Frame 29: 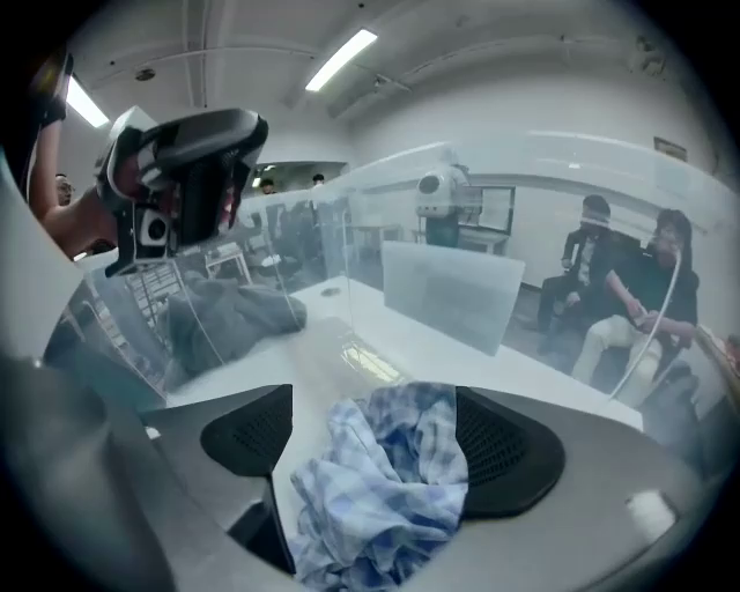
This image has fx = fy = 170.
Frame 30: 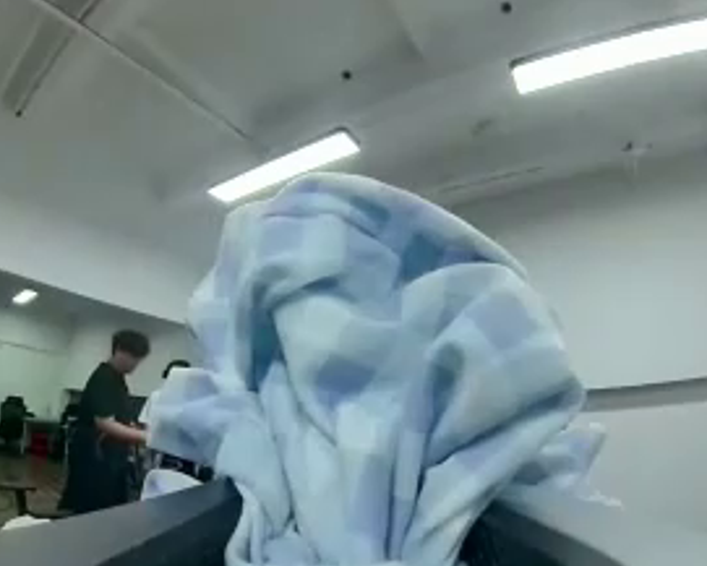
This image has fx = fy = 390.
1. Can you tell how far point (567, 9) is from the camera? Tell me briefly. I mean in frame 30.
Roughly 6.0 ft.
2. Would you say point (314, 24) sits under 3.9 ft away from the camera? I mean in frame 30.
no
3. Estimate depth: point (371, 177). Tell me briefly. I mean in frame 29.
Close to 0.7 ft.
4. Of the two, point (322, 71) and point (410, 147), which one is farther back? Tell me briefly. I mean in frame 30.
My answer is point (410, 147).
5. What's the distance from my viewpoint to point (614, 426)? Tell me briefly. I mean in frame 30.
Somewhere near 7.6 ft.
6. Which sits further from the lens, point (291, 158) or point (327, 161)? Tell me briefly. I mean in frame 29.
I think point (327, 161).
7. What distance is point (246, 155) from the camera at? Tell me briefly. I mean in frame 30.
10.4 ft.
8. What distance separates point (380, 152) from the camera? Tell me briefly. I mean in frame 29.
Roughly 8.8 ft from the viewpoint.
